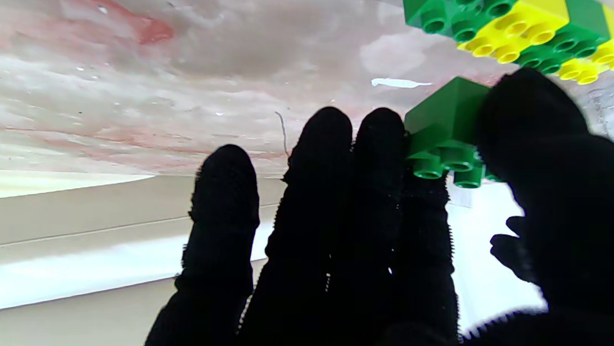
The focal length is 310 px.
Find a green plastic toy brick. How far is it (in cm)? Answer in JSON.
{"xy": [454, 0], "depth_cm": 10.5}
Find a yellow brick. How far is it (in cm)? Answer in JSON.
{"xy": [526, 27], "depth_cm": 12.2}
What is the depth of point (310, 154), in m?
0.097
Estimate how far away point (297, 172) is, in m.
0.098
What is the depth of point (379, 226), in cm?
10.1
